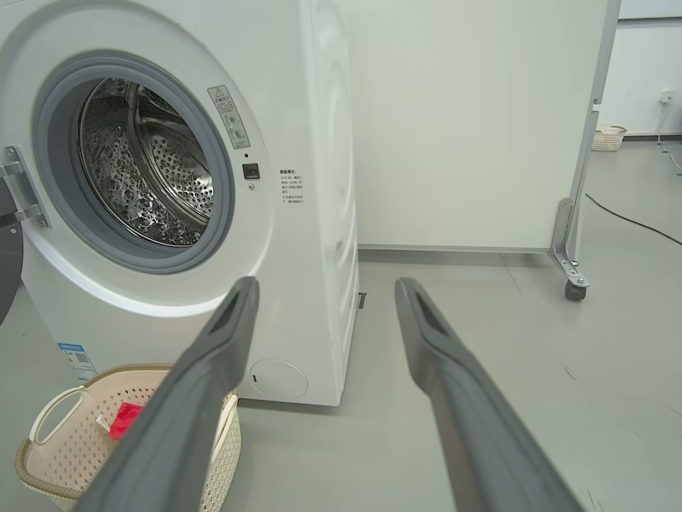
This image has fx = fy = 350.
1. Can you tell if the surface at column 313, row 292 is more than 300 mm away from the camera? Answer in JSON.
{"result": true}
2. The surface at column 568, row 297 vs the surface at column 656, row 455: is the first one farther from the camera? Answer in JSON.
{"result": true}
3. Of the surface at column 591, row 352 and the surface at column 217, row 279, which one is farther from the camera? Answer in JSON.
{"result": "surface at column 591, row 352"}
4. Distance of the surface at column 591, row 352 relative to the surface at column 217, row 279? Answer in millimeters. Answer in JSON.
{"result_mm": 808}
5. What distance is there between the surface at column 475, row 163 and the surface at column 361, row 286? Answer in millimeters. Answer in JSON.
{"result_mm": 464}
